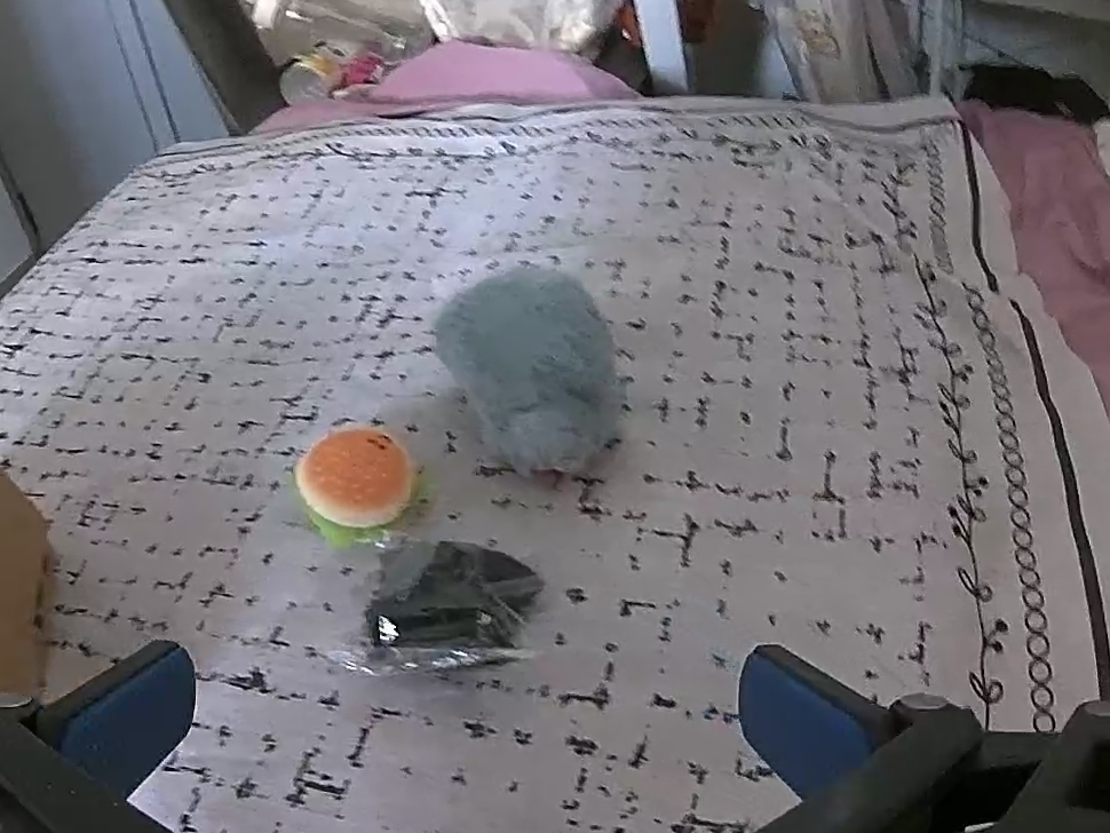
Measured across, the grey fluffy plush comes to 7 centimeters.
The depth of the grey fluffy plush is 35 centimeters.
